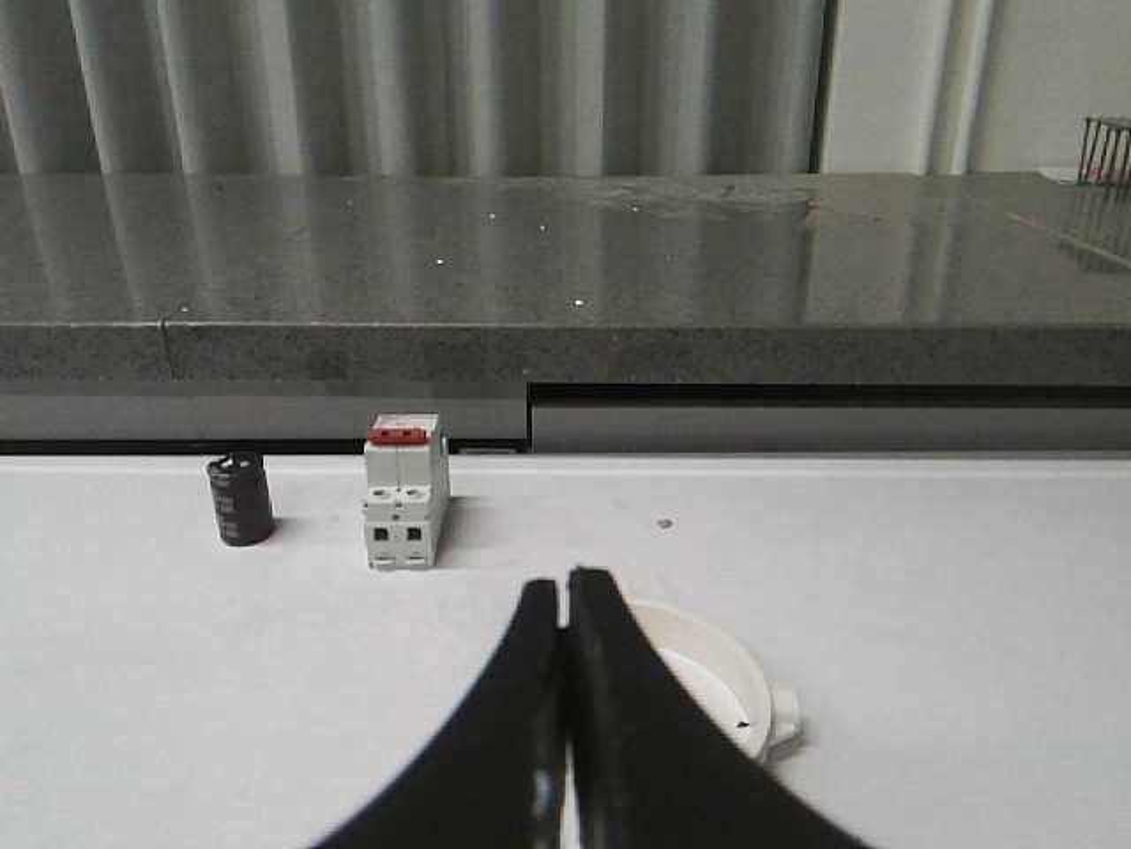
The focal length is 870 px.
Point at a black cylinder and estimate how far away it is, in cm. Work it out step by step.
Position in the image: (237, 476)
Opposite edges: (233, 453), (249, 544)
Span in the image = √((249 − 233)² + (544 − 453)²) = 92 px
Real span ≈ 5.2 cm
Distance from the camera = focal length × real span / span in the image = 870 × 5.2 / 92 = 49.2 cm
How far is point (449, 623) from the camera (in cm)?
43.0
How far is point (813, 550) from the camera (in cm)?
48.7
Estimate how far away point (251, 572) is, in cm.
47.2
